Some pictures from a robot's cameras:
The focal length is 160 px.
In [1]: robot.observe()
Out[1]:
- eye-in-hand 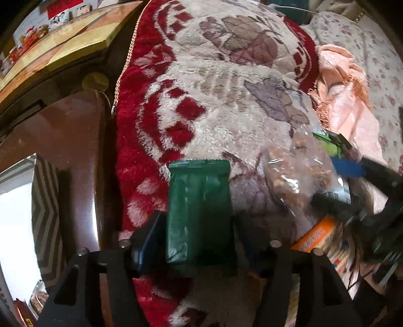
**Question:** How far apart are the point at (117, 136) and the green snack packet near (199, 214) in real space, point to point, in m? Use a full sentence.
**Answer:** The direct distance between the point at (117, 136) and the green snack packet near (199, 214) works out to 0.120 m.

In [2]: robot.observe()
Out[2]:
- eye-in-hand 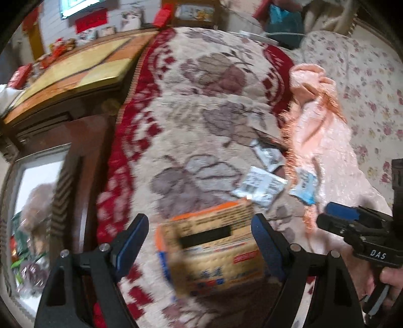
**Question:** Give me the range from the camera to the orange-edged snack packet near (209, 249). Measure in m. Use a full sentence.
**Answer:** In camera coordinates, the orange-edged snack packet near (209, 249) has a depth of 0.154 m.

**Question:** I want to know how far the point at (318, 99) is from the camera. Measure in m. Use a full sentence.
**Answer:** The point at (318, 99) is at a depth of 0.265 m.

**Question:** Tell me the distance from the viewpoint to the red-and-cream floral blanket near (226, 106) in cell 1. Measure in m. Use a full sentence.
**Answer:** Relative to the camera, the red-and-cream floral blanket near (226, 106) in cell 1 sits at a depth of 0.164 m.

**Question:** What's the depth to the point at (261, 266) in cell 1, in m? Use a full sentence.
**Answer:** Measured from the camera, the point at (261, 266) in cell 1 is 0.064 m away.

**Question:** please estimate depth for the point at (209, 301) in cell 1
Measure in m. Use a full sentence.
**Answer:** The depth of the point at (209, 301) in cell 1 is 0.099 m.

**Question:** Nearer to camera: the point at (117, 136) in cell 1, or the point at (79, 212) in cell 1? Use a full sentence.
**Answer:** From the camera's viewpoint, the closer of the point at (117, 136) in cell 1 and the point at (79, 212) in cell 1 is the point at (79, 212) in cell 1.

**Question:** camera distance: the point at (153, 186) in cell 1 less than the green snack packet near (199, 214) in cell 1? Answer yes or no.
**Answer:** no

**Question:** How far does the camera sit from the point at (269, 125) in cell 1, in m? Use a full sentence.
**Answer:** Relative to the camera, the point at (269, 125) in cell 1 sits at a depth of 0.169 m.

